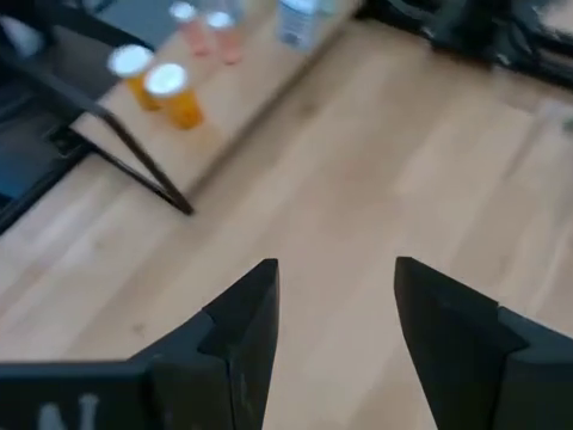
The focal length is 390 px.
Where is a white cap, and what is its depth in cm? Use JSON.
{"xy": [130, 59], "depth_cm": 43.0}
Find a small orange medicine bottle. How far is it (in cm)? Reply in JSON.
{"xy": [167, 79], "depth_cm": 42.3}
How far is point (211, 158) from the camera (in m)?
0.45
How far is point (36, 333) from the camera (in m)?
0.42
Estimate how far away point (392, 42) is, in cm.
56.8
